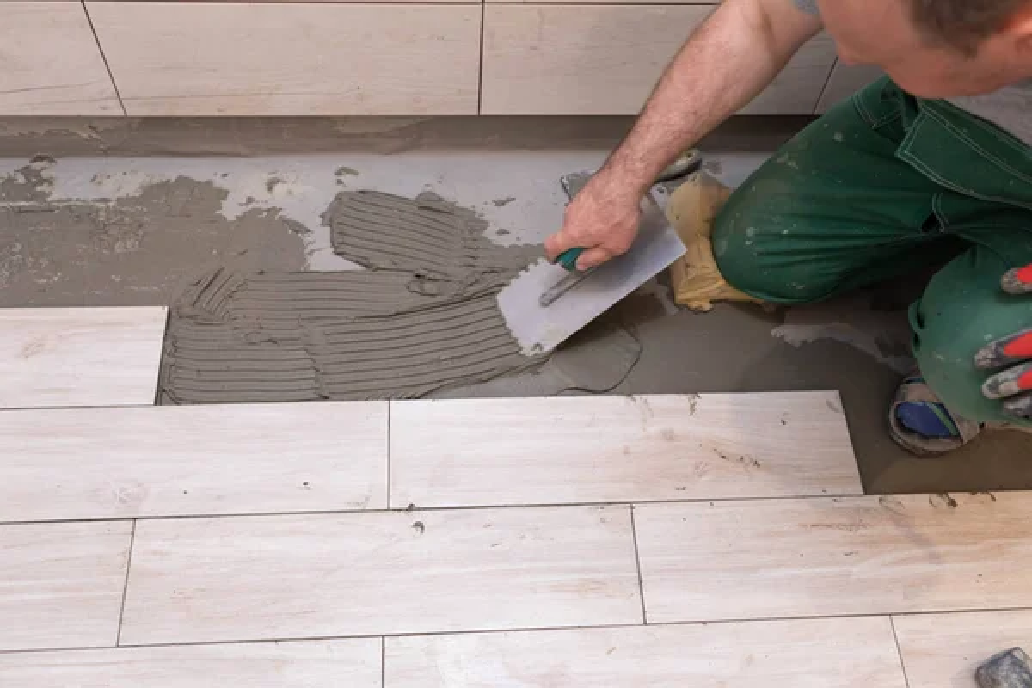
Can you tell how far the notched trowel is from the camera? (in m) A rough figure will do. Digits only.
1.7
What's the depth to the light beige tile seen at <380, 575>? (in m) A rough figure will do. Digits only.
1.5
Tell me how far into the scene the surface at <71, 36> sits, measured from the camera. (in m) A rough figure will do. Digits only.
1.6
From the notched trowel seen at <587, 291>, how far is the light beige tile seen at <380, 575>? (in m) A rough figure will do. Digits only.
0.5
